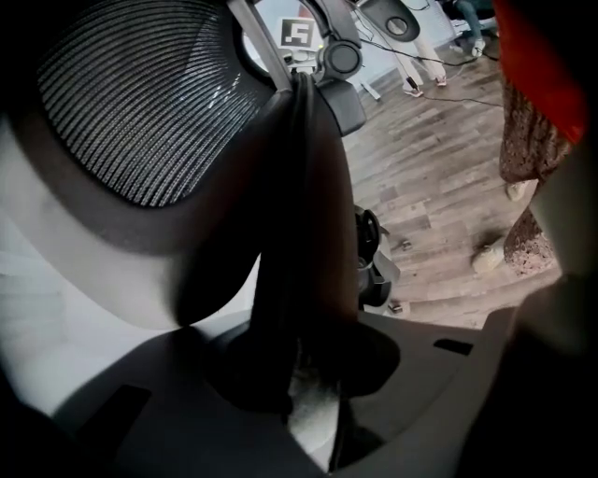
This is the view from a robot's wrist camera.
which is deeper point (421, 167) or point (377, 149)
point (377, 149)
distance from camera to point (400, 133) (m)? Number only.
0.886
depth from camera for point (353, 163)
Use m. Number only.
1.243
